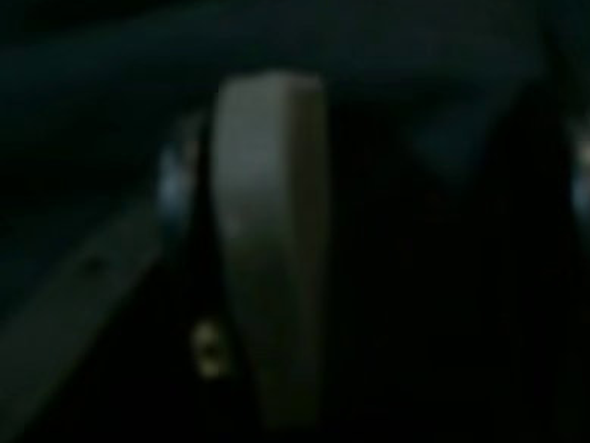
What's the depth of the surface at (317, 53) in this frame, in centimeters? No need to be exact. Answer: That's 13 cm.
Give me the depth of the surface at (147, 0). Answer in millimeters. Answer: It's 136 mm away.
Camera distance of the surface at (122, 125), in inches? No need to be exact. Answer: Estimated at 5 in.
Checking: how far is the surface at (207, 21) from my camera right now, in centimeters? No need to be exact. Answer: It's 13 cm away.
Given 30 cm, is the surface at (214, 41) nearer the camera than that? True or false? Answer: true
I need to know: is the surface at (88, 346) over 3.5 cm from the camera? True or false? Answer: true
